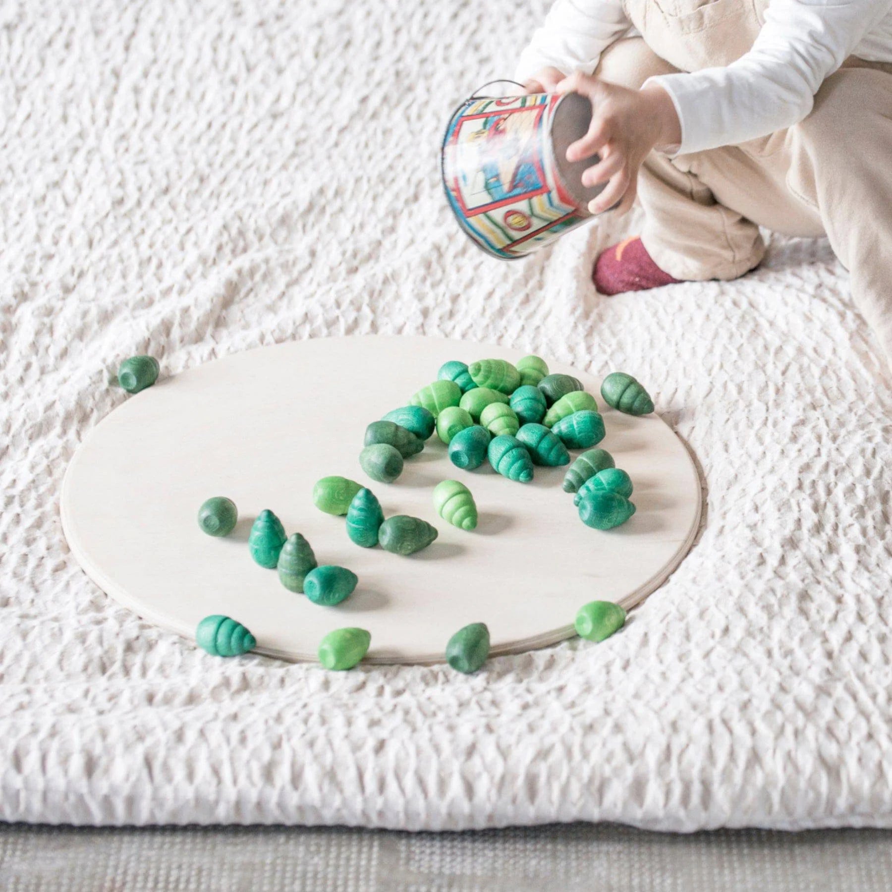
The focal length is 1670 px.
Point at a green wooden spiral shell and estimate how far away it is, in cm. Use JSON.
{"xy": [393, 438], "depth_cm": 86.6}
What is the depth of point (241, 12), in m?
1.194
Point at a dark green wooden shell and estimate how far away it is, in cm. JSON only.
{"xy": [626, 394], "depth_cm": 90.6}
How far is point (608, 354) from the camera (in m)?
0.990
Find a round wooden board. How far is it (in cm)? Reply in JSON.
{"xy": [316, 438], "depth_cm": 90.2}
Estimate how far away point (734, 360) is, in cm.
94.9
